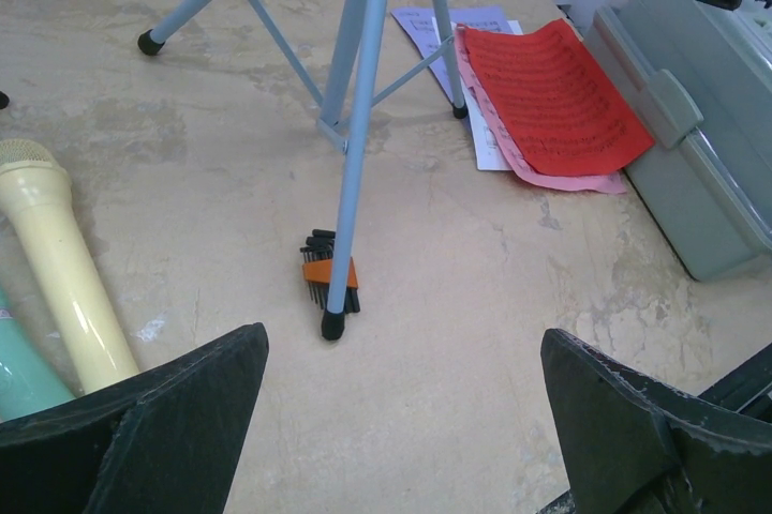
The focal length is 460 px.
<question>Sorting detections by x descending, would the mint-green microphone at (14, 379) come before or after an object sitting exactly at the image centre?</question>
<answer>after</answer>
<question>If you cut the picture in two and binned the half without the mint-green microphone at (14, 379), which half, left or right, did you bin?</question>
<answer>right</answer>
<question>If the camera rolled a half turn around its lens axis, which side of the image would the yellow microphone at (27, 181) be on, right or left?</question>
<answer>right</answer>
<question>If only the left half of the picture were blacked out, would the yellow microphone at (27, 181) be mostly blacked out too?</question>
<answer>yes</answer>
